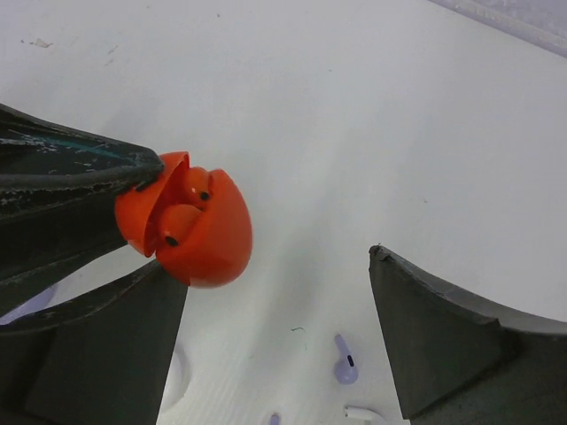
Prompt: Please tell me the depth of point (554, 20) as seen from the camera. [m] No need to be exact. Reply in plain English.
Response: The distance between the lens and point (554, 20) is 0.36 metres.

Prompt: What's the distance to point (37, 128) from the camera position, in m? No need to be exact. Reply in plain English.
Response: The camera sees point (37, 128) at a depth of 0.11 metres.

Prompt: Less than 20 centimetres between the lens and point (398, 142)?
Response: no

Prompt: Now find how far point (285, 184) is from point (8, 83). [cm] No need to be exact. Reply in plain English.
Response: The vector from point (8, 83) to point (285, 184) has a length of 26 centimetres.

